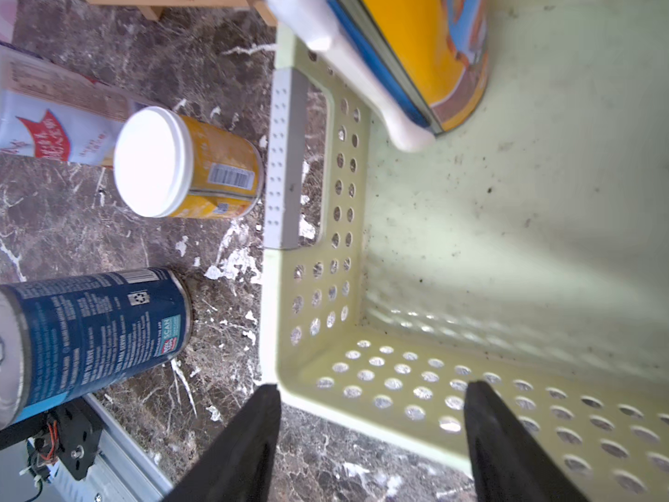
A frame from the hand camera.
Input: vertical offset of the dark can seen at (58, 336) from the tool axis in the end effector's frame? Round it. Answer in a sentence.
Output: The up/down offset of the dark can seen at (58, 336) from the tool axis, in gripper coordinates, is 6 centimeters down.
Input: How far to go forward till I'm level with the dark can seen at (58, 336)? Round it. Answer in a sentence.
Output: The axial distance from the jaws to the dark can seen at (58, 336) is 8 centimeters.
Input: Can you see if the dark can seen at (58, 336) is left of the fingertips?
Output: Yes.
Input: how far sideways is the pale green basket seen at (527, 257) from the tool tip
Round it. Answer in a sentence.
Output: Measured sideways from the fingers, the position of the pale green basket seen at (527, 257) is 9 centimeters to the right.
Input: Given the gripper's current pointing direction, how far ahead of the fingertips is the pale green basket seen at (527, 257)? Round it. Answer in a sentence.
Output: In the pointing direction, the distance still to close between the jaws and the pale green basket seen at (527, 257) is 9 centimeters.
